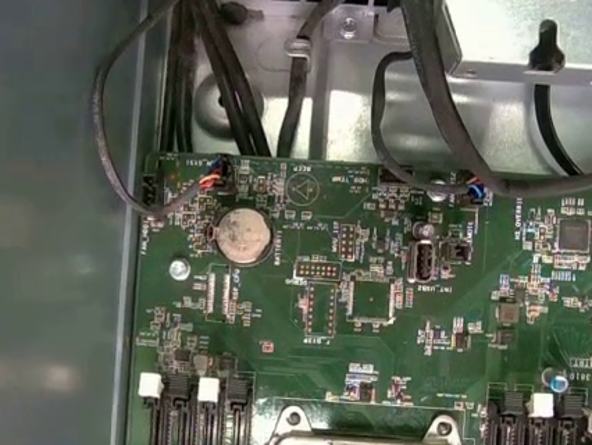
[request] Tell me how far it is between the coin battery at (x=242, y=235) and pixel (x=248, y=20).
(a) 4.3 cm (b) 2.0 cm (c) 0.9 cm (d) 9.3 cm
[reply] d
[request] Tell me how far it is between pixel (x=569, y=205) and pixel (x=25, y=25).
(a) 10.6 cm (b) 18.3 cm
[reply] b
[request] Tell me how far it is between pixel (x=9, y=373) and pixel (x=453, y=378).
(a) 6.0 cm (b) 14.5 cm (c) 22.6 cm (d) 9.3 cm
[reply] b
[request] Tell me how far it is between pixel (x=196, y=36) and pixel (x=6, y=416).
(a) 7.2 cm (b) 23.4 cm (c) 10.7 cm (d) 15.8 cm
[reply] d
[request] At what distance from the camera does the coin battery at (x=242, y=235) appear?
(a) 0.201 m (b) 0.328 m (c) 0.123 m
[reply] a
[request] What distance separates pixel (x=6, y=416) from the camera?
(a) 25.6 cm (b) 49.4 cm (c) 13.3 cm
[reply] c
